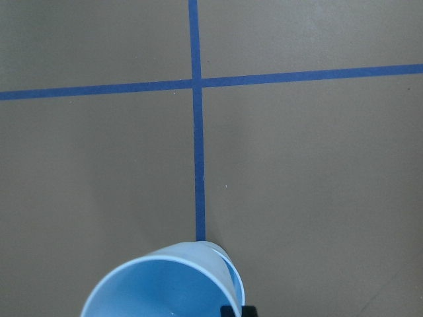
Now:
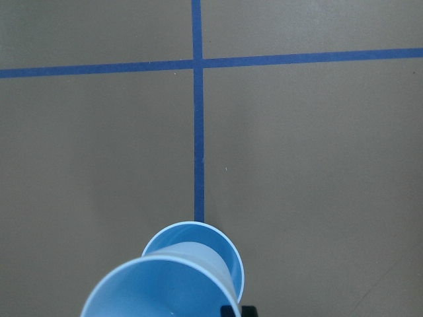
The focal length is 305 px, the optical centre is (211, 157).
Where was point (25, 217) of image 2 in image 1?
[30, 236]
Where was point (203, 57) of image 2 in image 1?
[202, 77]
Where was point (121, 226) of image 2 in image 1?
[124, 244]
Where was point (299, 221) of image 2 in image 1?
[299, 237]
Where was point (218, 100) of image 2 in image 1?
[217, 119]
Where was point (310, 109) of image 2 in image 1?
[308, 126]
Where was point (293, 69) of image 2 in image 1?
[290, 87]
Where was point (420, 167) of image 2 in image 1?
[415, 182]
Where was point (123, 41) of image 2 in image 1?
[123, 62]
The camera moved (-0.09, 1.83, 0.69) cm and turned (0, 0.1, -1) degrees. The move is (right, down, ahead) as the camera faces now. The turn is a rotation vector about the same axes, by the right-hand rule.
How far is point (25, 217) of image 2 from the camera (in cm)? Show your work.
Match in image 1: (30, 236)
Lens distortion: small
Corrected for the turn = (30, 236) rotated by (0, -0.1, 1) degrees = (28, 233)
Disparity in y = 233 - 217 = 16 px
Pixels from centre = 233 - 157 = 76 px
Depth = (focal length * move down - pixels from centre * move ahead) / disparity = (305 * 1.83 - 76 * 0.69) / 16 = (558.15 - 52.44) / 16 = 505.71 / 16 = 31.6 cm
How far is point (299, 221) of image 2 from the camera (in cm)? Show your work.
Match in image 1: (299, 237)
Lens distortion: small
Corrected for the turn = (299, 237) rotated by (0, -0.1, 1) degrees = (297, 238)
Disparity in y = 238 - 221 = 17 px
Pixels from centre = 238 - 157 = 81 px
Depth = (focal length * move down - pixels from centre * move ahead) / disparity = (305 * 1.83 - 81 * 0.69) / 17 = (558.15 - 55.89) / 17 = 502.26 / 17 = 29.5 cm
